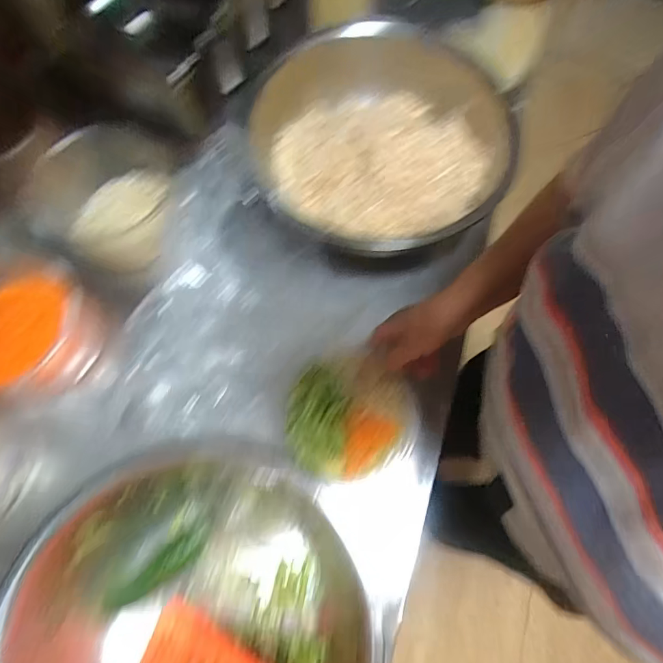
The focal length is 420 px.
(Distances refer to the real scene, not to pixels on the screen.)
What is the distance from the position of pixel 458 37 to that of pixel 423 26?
0.09 m

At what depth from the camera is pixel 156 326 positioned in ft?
1.87

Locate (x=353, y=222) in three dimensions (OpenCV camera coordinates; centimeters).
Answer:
(3.2, -15.4, 58.8)

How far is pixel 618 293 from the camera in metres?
0.23

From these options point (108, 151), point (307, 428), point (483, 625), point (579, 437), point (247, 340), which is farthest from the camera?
point (483, 625)

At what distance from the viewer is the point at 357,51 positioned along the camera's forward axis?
2.144 feet

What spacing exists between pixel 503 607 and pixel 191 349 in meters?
1.42

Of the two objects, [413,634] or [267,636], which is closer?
[267,636]

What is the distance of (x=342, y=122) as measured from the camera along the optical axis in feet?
1.99

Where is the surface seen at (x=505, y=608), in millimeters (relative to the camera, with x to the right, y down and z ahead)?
(574, 911, 1358)

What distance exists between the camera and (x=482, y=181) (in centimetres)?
60.6

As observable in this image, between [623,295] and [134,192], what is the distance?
641 millimetres

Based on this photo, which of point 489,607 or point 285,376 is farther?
point 489,607

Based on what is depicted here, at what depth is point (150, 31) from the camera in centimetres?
57.1

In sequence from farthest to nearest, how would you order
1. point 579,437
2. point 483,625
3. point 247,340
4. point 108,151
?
1. point 483,625
2. point 108,151
3. point 247,340
4. point 579,437

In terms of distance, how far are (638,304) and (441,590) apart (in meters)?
1.49

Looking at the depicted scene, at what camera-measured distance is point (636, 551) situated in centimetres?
23.4

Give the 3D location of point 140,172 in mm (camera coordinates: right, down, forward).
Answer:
(-292, -244, 654)

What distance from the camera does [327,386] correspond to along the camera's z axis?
485 mm

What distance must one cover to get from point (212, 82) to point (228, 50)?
10.4 cm

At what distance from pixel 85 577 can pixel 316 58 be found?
75.3 cm

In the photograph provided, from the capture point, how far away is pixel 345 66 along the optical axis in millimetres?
684

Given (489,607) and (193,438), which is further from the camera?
(489,607)
